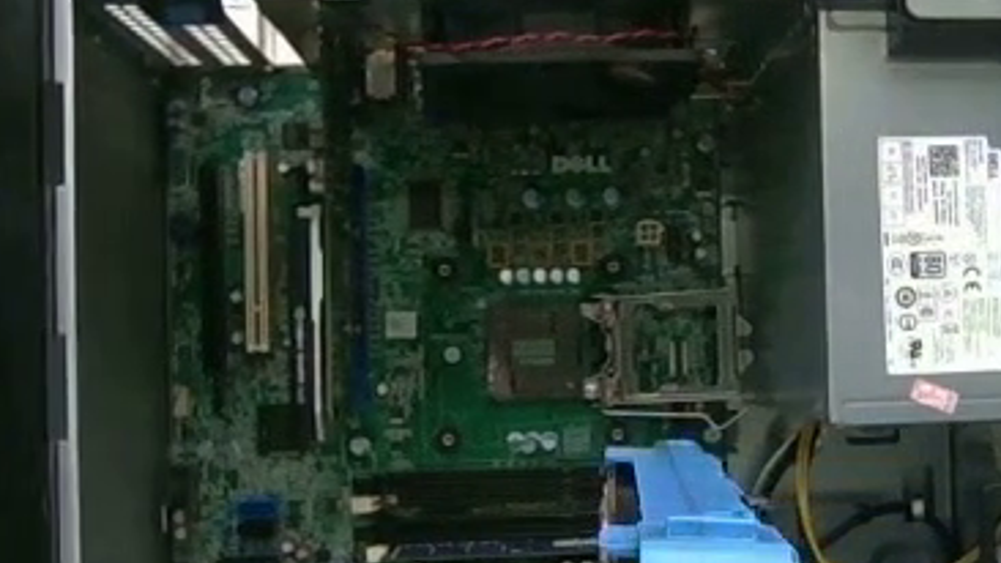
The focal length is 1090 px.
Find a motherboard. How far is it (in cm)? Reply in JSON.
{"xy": [444, 296], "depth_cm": 48.1}
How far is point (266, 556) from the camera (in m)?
0.47
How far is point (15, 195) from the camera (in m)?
0.32
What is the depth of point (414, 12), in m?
0.34
